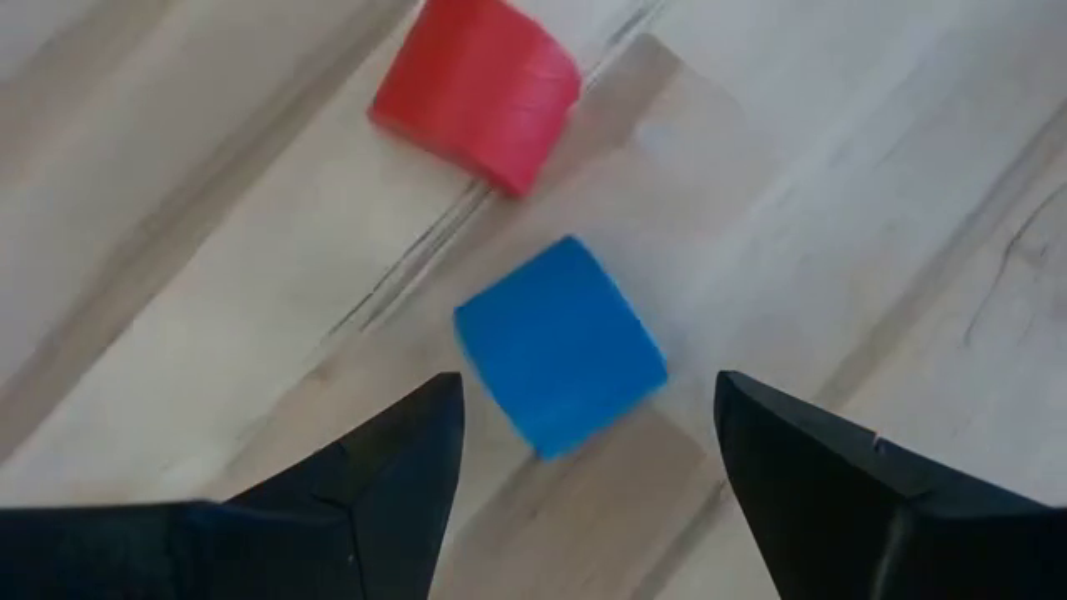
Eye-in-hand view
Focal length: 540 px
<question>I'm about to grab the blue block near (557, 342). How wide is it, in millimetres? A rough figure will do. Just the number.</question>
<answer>31</answer>
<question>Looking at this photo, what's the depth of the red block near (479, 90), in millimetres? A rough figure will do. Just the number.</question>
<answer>108</answer>
